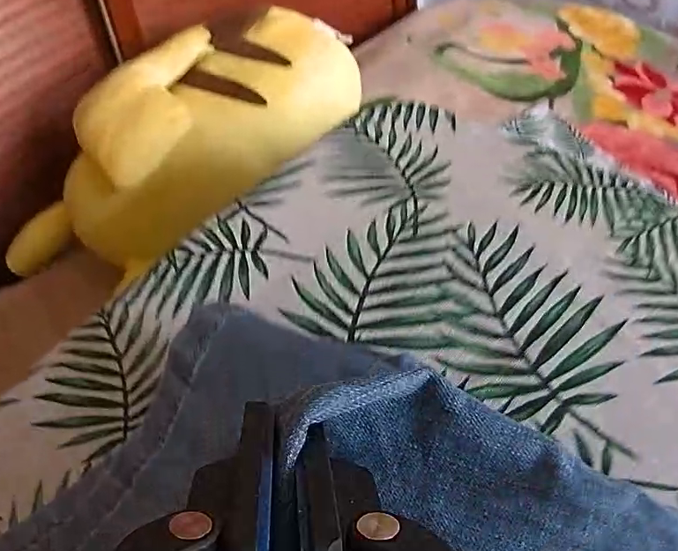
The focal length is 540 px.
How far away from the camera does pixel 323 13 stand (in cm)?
88.0

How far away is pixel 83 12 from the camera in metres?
0.535

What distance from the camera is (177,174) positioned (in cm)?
49.6

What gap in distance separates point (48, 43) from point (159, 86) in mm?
153

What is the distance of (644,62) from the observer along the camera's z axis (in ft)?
3.098

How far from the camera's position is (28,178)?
569 mm

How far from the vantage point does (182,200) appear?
0.499 metres

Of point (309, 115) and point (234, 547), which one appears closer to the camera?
point (234, 547)

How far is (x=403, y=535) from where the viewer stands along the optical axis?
0.251ft

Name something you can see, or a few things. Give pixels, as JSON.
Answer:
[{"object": "pants", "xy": [461, 465]}]

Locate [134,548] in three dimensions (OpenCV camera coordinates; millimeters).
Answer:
(-29, 40, 69)

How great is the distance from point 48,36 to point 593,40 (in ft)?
3.286

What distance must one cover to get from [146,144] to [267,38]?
200mm

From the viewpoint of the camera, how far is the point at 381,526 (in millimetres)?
78

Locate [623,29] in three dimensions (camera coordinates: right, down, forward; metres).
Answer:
(0.652, -0.547, 1.033)

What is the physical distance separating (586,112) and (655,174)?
0.544ft
